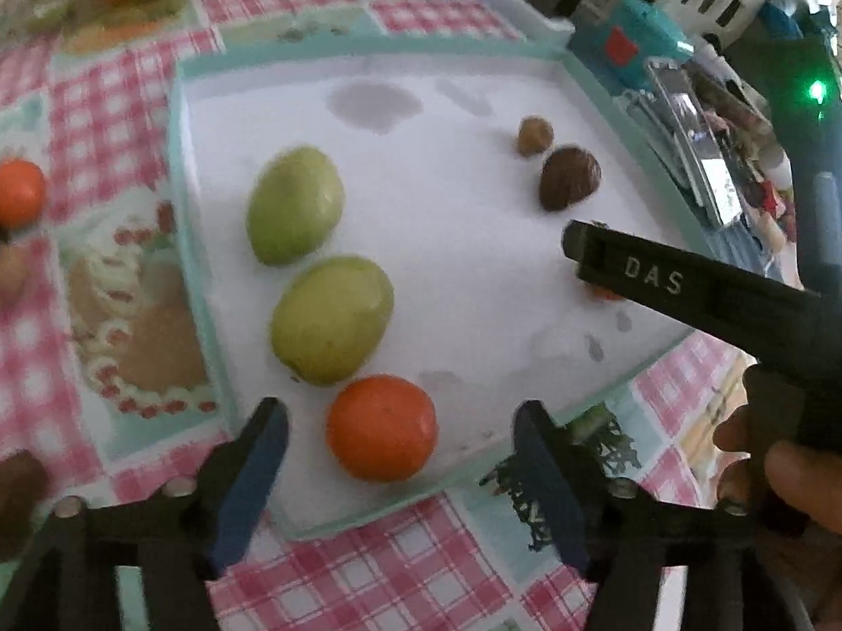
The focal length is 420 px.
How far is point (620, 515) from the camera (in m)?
0.063
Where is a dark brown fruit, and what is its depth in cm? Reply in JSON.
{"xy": [571, 174], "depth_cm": 21.0}
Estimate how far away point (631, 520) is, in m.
0.061
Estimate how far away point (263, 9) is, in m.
0.242
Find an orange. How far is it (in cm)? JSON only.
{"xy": [380, 424], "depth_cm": 12.8}
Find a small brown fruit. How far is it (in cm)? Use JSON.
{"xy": [537, 135], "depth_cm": 22.7}
